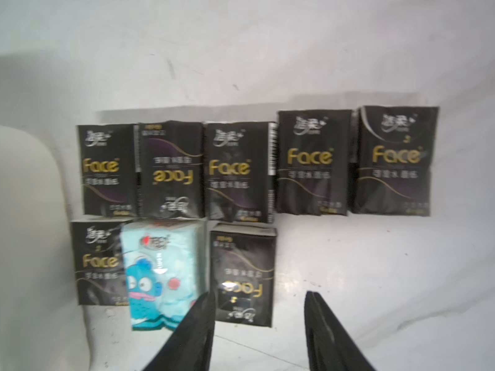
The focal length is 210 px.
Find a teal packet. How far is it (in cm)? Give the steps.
Location: (165, 260)
Edges: (125, 278), (206, 269)
Size in pixels = √((206 - 125)² + (278 - 269)²) = 81 px
Physical size ≈ 5.6 cm
Distance from the camera = focal length × physical size / size in pixels = 210 × 5.6 / 81 = 14.5 cm
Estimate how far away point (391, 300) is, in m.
0.152
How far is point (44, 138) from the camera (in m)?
0.171
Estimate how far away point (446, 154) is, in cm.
14.0
